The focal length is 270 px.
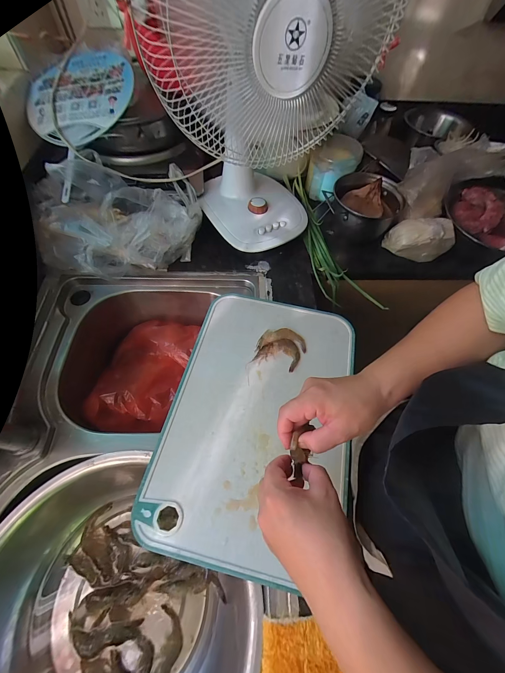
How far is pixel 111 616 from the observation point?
373 mm

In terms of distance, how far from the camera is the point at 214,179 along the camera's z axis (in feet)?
2.035

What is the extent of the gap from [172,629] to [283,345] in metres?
0.433

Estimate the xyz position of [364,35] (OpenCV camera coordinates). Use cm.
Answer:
(16.8, -45.2, 40.2)

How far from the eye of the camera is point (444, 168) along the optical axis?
54.9 centimetres

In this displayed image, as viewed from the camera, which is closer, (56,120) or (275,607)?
(275,607)

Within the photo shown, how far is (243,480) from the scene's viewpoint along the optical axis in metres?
0.372

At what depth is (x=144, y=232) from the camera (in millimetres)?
482

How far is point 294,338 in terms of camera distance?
1.574ft

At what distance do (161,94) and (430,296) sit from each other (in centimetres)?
69.0

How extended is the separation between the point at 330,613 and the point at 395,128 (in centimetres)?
104.6

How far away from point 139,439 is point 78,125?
1.951 ft

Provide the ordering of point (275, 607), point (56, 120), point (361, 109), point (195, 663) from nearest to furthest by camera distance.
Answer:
point (275, 607) → point (195, 663) → point (56, 120) → point (361, 109)

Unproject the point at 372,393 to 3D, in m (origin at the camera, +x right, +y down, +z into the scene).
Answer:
(0.124, 0.059, 0.277)

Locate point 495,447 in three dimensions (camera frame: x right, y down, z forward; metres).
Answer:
(0.167, 0.076, 0.184)

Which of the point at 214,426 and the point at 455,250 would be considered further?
the point at 455,250

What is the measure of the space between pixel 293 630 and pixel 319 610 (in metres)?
0.158

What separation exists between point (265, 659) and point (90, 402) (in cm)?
41.8

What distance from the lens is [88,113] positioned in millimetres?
514

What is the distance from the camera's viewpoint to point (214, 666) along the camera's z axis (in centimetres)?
33.7

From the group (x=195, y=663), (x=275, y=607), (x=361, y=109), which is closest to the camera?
(x=275, y=607)

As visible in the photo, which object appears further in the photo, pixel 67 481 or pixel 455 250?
pixel 455 250

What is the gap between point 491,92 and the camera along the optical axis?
79.9 cm
